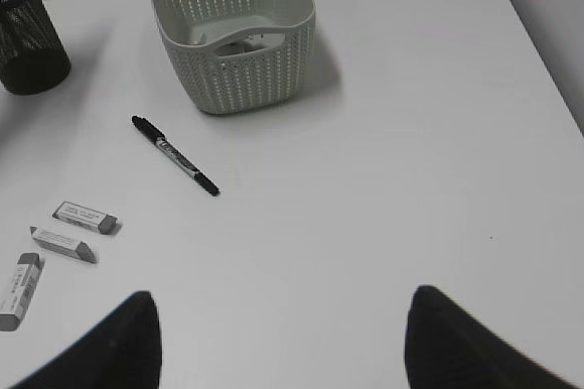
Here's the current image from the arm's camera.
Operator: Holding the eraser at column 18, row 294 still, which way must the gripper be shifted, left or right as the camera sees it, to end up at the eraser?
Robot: left
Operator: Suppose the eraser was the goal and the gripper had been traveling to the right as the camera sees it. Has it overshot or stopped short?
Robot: overshot
